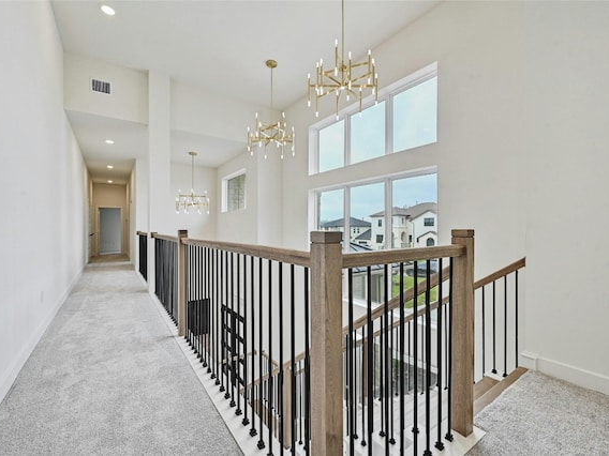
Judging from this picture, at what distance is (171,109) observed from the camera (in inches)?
215

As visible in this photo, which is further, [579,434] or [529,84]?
[529,84]

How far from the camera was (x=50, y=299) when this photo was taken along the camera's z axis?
3276mm

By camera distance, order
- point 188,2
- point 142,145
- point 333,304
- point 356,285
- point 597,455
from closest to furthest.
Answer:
point 333,304 → point 597,455 → point 188,2 → point 356,285 → point 142,145

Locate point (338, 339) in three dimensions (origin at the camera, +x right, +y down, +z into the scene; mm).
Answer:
(111, 377, 1022)

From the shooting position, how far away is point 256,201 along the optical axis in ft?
21.8

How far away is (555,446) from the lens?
1.54m

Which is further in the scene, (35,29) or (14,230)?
(35,29)

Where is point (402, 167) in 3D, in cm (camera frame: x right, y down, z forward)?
(132, -82, 416)

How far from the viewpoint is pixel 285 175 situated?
669cm

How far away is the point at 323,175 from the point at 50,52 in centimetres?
415

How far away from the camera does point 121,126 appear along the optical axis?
5.32m

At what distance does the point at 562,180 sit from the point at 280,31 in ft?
12.5

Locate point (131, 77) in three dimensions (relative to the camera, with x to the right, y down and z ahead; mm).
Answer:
(-2989, -2592, 5100)

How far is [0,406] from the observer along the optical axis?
1.67 m

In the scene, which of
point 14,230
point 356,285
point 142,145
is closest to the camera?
point 14,230

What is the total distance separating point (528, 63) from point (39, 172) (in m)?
4.48

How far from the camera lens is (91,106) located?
473 cm

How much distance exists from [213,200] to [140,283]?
4253 mm

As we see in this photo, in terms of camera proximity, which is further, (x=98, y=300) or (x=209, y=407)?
(x=98, y=300)

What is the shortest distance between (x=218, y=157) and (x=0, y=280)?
252 inches

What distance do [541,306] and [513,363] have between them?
1079 millimetres

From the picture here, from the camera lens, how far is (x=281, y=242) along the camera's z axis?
22.3 feet
